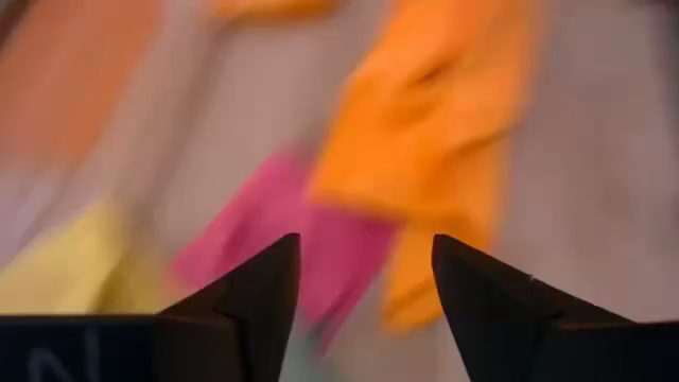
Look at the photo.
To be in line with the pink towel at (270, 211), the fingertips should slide seventy-two millimetres to the left.
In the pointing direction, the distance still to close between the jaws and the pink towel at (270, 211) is one hundred seventy-three millimetres.
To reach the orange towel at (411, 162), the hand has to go right.
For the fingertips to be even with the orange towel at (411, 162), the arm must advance one hundred eighty-eight millimetres.
